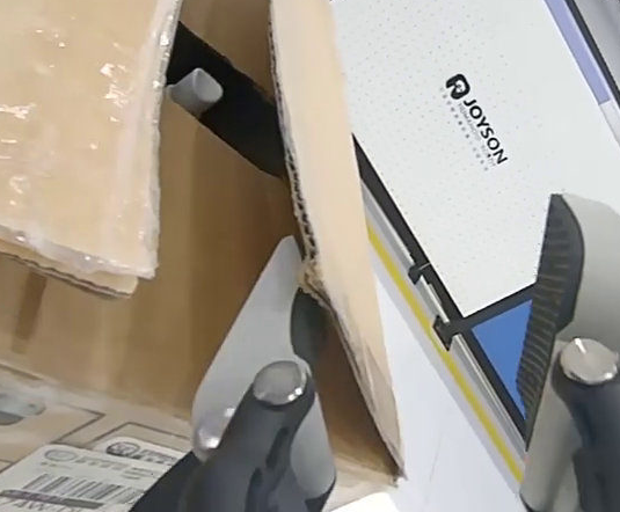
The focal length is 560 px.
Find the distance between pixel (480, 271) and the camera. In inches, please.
About 93.3 inches
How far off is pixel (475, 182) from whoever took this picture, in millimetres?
About 2254 millimetres
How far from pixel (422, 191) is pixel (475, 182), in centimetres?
About 23.4 centimetres
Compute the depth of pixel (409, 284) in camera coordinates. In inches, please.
About 90.4 inches
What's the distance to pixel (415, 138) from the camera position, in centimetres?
About 228.9 centimetres
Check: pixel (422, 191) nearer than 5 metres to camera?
Yes
